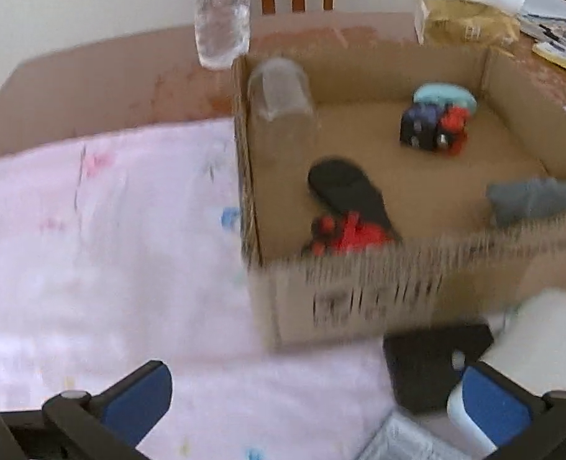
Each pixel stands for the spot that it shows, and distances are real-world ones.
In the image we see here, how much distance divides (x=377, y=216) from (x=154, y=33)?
494mm

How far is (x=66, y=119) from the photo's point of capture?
465mm

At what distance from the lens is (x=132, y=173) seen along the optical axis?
377 mm

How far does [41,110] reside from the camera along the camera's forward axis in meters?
0.487

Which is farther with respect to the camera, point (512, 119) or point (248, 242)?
point (512, 119)

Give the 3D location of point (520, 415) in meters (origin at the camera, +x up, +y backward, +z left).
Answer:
(-0.044, -0.094, -0.056)

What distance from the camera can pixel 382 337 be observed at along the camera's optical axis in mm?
261

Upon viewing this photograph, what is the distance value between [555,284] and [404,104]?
0.782ft

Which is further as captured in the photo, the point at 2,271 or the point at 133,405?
the point at 2,271

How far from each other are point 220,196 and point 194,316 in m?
0.110

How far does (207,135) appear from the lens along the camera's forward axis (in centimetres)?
41.0

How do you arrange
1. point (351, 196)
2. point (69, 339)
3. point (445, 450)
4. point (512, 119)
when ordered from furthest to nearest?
point (512, 119)
point (351, 196)
point (69, 339)
point (445, 450)

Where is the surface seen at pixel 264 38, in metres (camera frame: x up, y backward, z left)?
(0.255, -0.579, 0.027)

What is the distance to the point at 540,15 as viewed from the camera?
0.991 m

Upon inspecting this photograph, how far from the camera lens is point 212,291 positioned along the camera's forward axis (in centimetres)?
29.1

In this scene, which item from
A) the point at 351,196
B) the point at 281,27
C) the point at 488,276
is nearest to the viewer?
the point at 488,276

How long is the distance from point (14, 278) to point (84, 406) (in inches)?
10.16

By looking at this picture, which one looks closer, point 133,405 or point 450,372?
point 133,405

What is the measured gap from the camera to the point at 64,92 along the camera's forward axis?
0.511 meters

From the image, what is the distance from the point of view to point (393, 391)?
239mm

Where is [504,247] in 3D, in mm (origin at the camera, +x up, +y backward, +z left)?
(-8, -218, -113)

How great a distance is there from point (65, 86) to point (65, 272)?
33.0 cm

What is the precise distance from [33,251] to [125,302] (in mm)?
102
